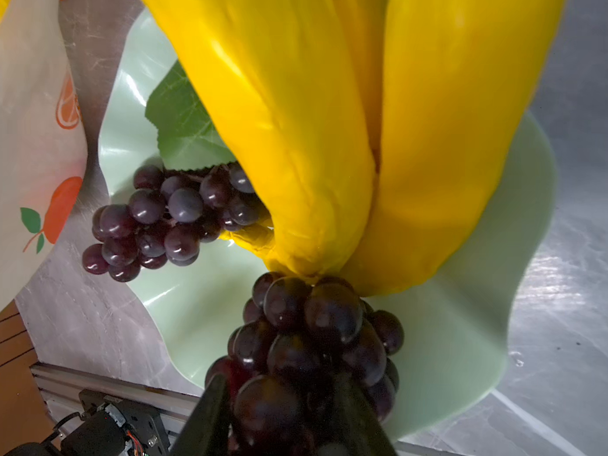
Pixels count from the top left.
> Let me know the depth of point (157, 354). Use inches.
13.0 inches
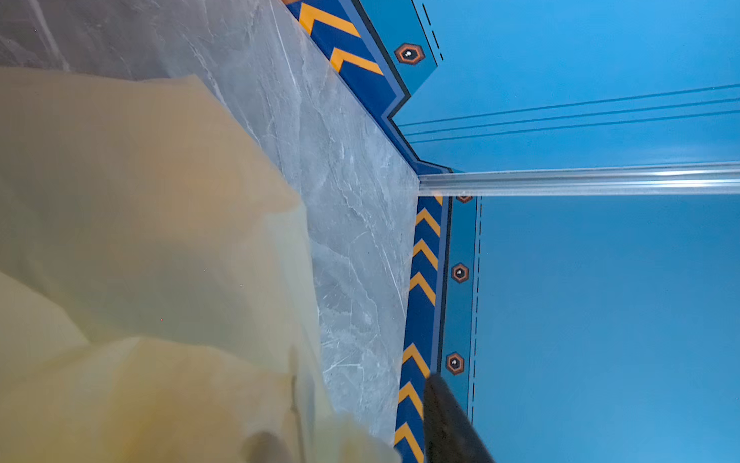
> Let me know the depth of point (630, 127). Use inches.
23.1 inches
